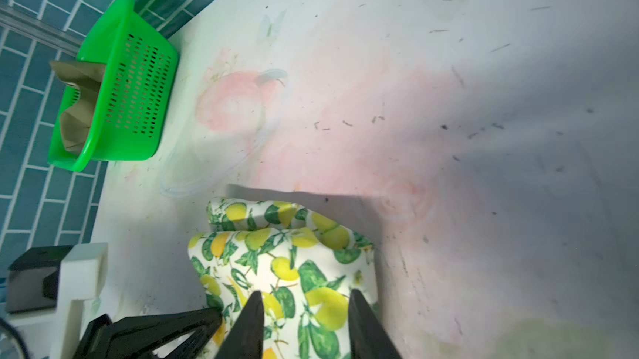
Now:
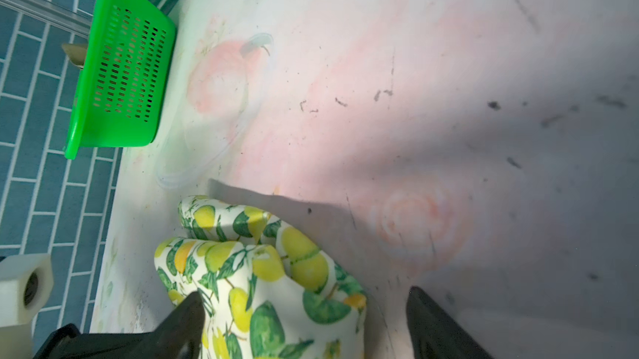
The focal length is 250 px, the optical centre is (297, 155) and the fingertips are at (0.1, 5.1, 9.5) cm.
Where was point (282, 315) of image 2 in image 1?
[321, 266]
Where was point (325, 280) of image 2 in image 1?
[347, 242]
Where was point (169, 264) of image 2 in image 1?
[205, 251]
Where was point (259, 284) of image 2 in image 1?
[299, 250]
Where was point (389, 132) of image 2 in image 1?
[383, 143]
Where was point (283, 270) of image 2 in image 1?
[316, 239]
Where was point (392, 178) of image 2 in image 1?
[386, 172]
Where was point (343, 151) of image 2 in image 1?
[351, 156]
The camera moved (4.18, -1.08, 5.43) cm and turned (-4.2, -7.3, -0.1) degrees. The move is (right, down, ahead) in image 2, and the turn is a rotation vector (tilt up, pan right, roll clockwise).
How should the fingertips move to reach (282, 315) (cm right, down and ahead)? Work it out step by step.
Match in image 1: (321, 266)
Lens distortion: small
Corrected for the turn = (321, 266) rotated by (4.2, 7.3, 0.1) degrees = (352, 247)
Shift in x = 352 - 282 = 70 px
Pixels from centre = 352 - 297 = 55 px
Depth = (focal length · move right - pixels from centre · move ahead) / shift = (250 · 4.18 - 55 · 5.43) / 70 = (1045 - 298.65) / 70 = 746.35 / 70 = 10.7 cm
Right of the camera ≈ -0.7 cm
Down from the camera ≈ 6.5 cm
From the fingertips = (right, down, depth) - fingertips = (-0.7, 6.5, 10.7) - (0.1, 5.1, 9.5) = (-0.8, 1.4, 1.2) cm
Between the fingers? maybe
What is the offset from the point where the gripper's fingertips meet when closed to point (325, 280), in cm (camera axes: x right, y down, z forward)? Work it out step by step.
Match in image 1: (347, 242)
Lens distortion: small
Corrected for the turn = (347, 242) rotated by (4.2, 7.3, 0.1) degrees = (379, 225)
Shift in y = 225 - 280 = -55 px
Pixels from centre = 225 - 155 = 70 px
Depth = (focal length · move down - pixels from centre · move ahead) / shift = (250 · (-1.08) - 70 · 5.43) / (-55) = (-270 - 380.1) / (-55) = -650.1 / (-55) = 11.8 cm
Right of the camera ≈ 1.3 cm
Down from the camera ≈ 5.5 cm
From the fingertips = (right, down, depth) - fingertips = (1.3, 5.5, 11.8) - (0.1, 5.1, 9.5) = (1.2, 0.4, 2.3) cm
Between the fingers? no
